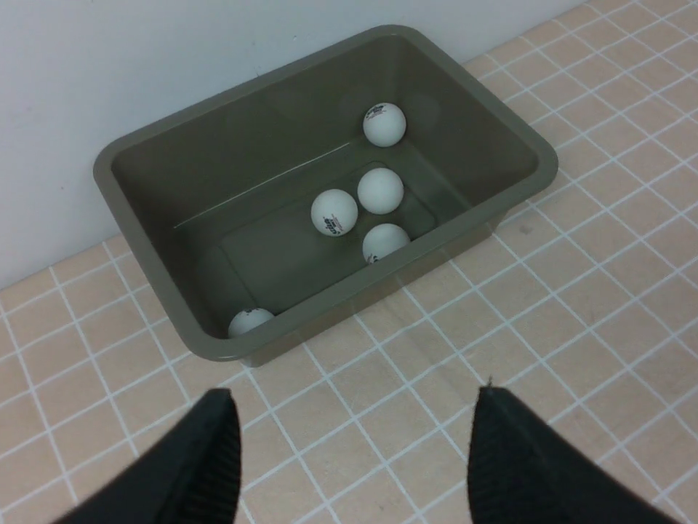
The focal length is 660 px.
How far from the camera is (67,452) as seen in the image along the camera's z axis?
470mm

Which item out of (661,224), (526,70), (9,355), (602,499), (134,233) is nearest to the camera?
(602,499)

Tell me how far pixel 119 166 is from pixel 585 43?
1.637 feet

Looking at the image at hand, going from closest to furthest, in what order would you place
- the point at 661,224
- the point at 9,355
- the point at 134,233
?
1. the point at 134,233
2. the point at 9,355
3. the point at 661,224

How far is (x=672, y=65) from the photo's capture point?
0.683m

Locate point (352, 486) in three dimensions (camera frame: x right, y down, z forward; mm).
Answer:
(2, 154, 449)

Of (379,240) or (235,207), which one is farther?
(235,207)

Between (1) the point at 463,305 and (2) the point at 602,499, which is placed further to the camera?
(1) the point at 463,305

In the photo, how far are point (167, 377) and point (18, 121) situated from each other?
21.4 cm

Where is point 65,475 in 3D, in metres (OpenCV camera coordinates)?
(-0.200, 0.150, 0.460)

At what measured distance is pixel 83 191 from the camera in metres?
0.542

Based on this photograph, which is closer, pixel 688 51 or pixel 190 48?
pixel 190 48

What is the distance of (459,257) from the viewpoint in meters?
0.556

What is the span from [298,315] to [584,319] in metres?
0.236

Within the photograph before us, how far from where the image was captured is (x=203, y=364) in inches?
19.97

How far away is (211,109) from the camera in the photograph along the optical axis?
0.538 meters

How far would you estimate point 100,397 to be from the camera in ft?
1.620

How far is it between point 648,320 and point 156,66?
0.426 m

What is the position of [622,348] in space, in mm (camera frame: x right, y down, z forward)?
(207, 66, 502)

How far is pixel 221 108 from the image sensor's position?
54.0 cm

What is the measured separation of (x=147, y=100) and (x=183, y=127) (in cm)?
3.4

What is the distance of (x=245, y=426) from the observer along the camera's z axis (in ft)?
1.565

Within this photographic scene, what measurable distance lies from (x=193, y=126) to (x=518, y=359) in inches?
12.49
